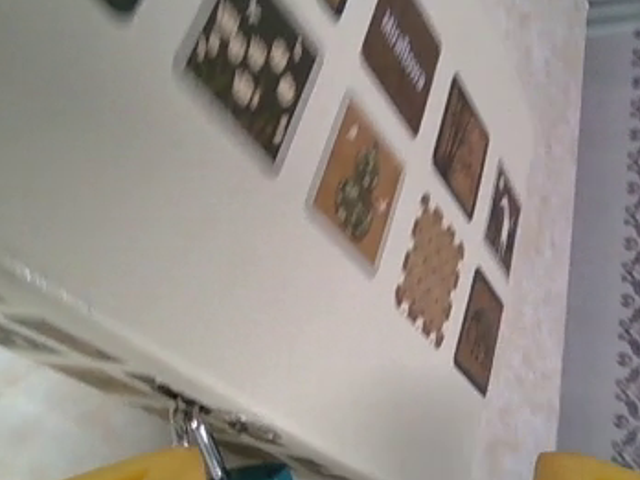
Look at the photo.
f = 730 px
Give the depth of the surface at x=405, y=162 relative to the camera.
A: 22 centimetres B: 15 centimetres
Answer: A: 22 centimetres
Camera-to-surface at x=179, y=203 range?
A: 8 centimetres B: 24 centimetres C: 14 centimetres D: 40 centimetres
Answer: C: 14 centimetres
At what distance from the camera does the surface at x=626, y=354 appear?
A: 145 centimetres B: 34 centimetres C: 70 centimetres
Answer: C: 70 centimetres
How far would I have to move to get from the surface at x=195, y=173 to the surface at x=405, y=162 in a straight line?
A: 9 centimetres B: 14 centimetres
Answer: A: 9 centimetres
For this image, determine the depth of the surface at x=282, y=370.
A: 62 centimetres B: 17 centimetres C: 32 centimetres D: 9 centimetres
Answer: B: 17 centimetres
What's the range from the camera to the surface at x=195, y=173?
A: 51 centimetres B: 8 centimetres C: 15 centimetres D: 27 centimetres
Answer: C: 15 centimetres
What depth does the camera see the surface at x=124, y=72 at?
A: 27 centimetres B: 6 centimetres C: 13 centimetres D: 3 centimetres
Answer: C: 13 centimetres
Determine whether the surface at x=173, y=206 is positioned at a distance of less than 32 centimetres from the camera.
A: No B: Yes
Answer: B: Yes
